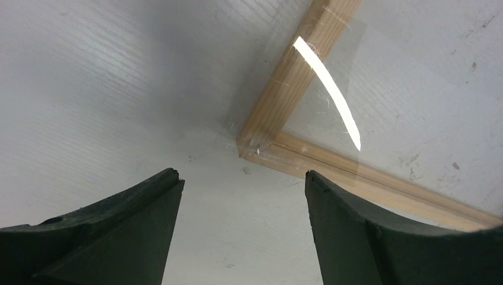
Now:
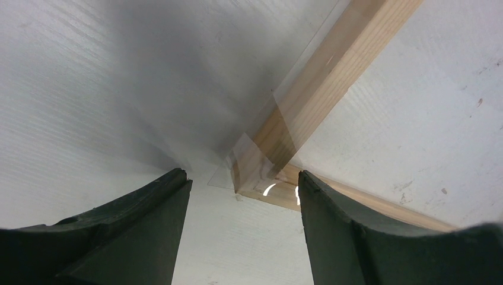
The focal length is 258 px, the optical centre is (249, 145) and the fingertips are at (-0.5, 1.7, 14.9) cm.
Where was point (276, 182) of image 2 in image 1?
[277, 148]
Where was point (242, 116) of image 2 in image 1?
[241, 87]
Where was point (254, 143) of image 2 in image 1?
[253, 113]
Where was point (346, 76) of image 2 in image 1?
[325, 37]
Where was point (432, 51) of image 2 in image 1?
[412, 16]
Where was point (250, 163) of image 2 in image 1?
[250, 131]
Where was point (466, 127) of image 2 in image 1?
[465, 94]
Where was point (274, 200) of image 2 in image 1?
[277, 166]
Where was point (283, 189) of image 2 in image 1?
[284, 155]
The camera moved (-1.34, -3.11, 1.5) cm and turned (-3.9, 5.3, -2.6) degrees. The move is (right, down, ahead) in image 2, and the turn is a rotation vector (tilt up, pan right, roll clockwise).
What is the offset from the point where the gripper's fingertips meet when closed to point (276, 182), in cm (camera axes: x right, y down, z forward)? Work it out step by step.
Match in image 1: (277, 148)
Lens distortion: small
Without the rotation = (277, 148) rotated by (3.9, -5.3, 2.6) degrees = (253, 131)
Parallax in y = 131 − 182 = -51 px
Pixels from centre = 131 − 145 = -14 px
Depth = (focal length × move down − pixels from centre × move ahead) ÷ parallax = (258 × (-3.11) − (-14) × 1.5) ÷ (-51) = (-802.38 − (-21)) ÷ (-51) = -781.38 ÷ (-51) = 15.3 cm
Right of the camera = (x − centre x) × depth ÷ focal length = (276 − 249) × 15.3 ÷ 258 = 1.6 cm
Down from the camera = (y − centre y) × depth ÷ focal length = (182 − 145) × 15.3 ÷ 258 = 2.2 cm
Offset = (right, down, depth) − fingertips = (1.6, 2.2, 15.3) − (-0.5, 1.7, 14.9) = (2.1, 0.5, 0.4) cm
Between the fingers? maybe
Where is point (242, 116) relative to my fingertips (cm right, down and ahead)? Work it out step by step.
Match in image 1: (241, 87)
Lens distortion: small
Without the rotation = (241, 87) rotated by (3.9, -5.3, 2.6) degrees = (220, 67)
Parallax in y = 67 − 116 = -49 px
Pixels from centre = 67 − 145 = -78 px
Depth = (focal length × move down − pixels from centre × move ahead) ÷ parallax = (258 × (-3.11) − (-78) × 1.5) ÷ (-49) = (-802.38 − (-117)) ÷ (-49) = -685.38 ÷ (-49) = 14.0 cm
Right of the camera = (x − centre x) × depth ÷ focal length = (242 − 249) × 14.0 ÷ 258 = -0.4 cm
Down from the camera = (y − centre y) × depth ÷ focal length = (116 − 145) × 14.0 ÷ 258 = -1.6 cm
Offset = (right, down, depth) − fingertips = (-0.4, -1.6, 14.0) − (-0.5, 1.7, 14.9) = (0.1, -3.3, -0.9) cm
Between the fingers? no
